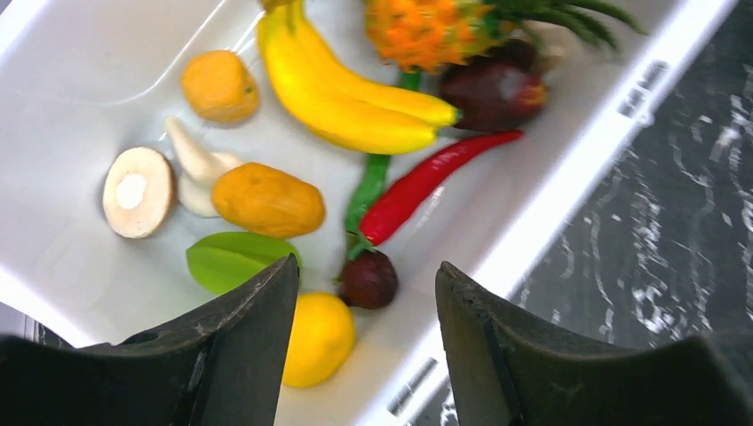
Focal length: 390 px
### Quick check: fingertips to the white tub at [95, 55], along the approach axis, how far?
around 17.1 cm

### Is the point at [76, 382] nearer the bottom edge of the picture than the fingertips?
yes

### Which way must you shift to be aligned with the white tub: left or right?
left

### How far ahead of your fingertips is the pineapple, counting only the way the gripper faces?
around 18.2 cm

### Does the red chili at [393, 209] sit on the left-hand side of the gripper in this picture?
no

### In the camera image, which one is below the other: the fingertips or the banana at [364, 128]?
the fingertips

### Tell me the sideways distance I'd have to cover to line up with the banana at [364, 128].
left: 0.3 cm

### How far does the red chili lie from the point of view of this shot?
around 32.0 cm

